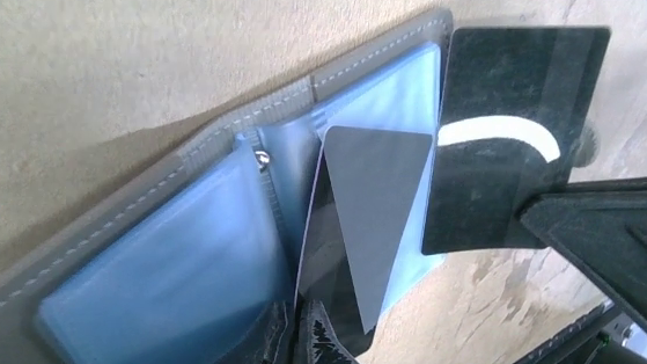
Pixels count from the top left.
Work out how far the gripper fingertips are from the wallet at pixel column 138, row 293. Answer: 4.9 cm
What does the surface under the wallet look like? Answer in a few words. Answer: Beige, worn and blotchy
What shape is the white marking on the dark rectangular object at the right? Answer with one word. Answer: Arc
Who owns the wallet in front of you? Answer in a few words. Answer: Can't tell from the photo
